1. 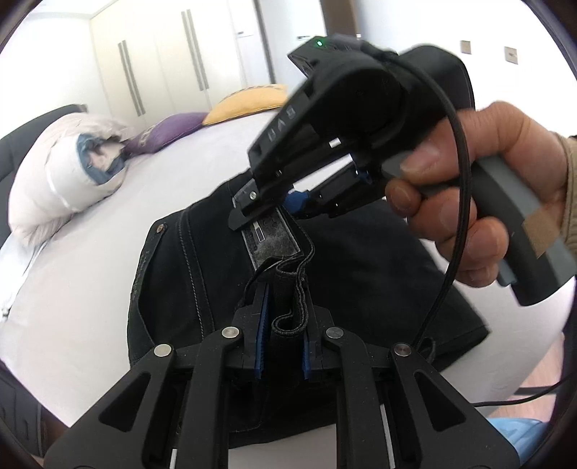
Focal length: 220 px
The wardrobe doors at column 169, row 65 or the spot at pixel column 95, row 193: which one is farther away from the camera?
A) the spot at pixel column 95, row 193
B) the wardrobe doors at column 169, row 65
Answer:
B) the wardrobe doors at column 169, row 65
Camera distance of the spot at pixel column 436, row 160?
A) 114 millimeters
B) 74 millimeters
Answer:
B) 74 millimeters
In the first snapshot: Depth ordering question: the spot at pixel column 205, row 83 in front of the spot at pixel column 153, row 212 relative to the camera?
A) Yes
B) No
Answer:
B) No
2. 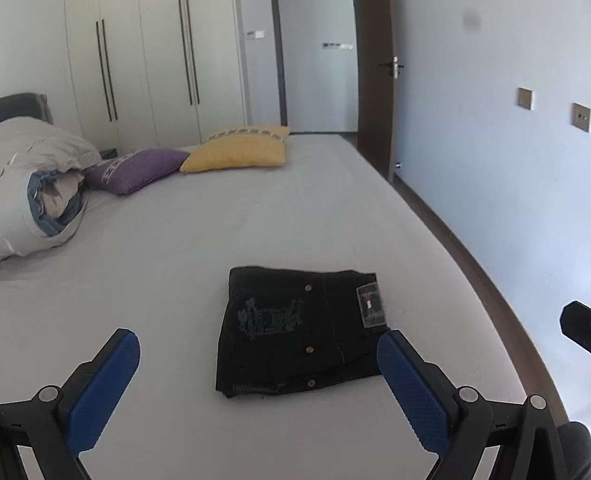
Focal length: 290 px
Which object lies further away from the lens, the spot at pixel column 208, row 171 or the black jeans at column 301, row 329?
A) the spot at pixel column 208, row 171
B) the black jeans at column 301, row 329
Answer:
A) the spot at pixel column 208, row 171
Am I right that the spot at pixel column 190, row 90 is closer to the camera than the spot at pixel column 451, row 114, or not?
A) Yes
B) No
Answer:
B) No
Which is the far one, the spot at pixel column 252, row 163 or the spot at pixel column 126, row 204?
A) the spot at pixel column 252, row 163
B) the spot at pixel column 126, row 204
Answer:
A) the spot at pixel column 252, row 163
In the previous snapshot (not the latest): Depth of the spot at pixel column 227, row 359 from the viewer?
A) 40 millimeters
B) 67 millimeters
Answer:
B) 67 millimeters
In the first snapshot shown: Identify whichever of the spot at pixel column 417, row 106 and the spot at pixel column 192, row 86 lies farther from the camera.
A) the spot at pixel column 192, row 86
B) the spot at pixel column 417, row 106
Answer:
A) the spot at pixel column 192, row 86
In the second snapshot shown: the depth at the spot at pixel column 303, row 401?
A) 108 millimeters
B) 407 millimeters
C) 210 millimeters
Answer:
B) 407 millimeters
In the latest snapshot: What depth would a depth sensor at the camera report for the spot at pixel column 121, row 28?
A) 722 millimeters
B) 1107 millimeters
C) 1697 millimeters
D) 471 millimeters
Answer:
C) 1697 millimeters
